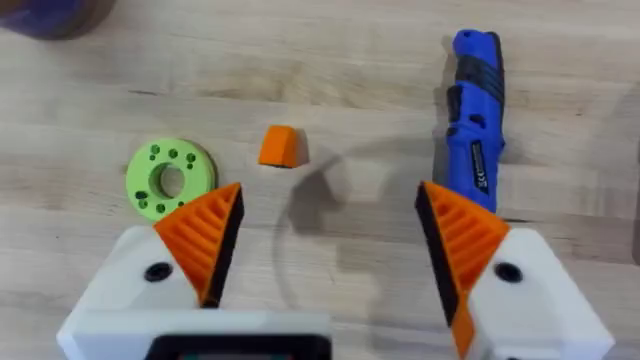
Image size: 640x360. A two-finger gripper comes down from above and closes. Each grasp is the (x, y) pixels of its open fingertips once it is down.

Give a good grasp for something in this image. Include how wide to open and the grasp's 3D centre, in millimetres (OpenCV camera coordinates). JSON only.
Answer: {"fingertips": [[434, 118], [508, 119]], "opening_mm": 73, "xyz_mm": [148, -56, 368]}

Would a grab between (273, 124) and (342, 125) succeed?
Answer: No

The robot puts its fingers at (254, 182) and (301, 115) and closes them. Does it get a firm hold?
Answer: Yes

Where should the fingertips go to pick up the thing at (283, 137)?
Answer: [[254, 144], [303, 145]]

